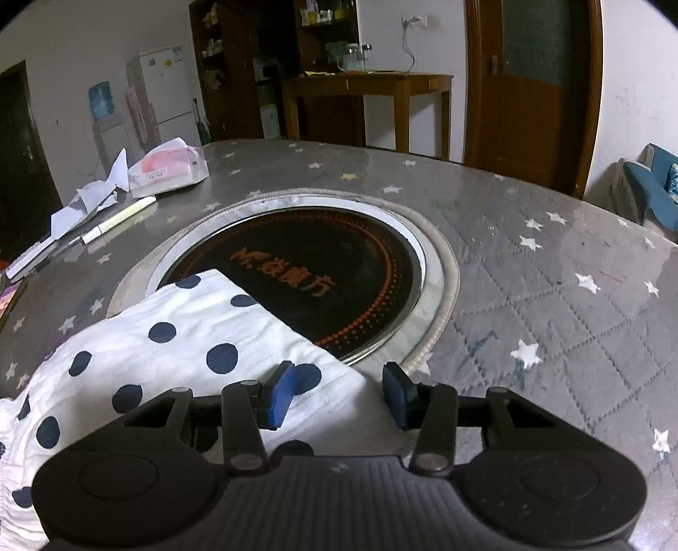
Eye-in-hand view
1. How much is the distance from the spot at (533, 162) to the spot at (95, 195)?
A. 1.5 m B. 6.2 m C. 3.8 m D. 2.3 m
D
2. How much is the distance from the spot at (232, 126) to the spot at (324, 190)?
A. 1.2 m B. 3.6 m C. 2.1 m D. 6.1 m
B
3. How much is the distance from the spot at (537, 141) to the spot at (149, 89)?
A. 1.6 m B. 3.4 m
B
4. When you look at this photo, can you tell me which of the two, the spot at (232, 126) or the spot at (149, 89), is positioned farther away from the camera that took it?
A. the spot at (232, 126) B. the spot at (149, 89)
A
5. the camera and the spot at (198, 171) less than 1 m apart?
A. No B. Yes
B
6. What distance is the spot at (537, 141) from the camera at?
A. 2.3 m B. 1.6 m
B
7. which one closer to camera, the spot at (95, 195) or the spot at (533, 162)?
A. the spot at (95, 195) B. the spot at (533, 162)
A
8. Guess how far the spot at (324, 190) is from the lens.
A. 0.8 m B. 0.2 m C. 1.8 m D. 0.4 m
D
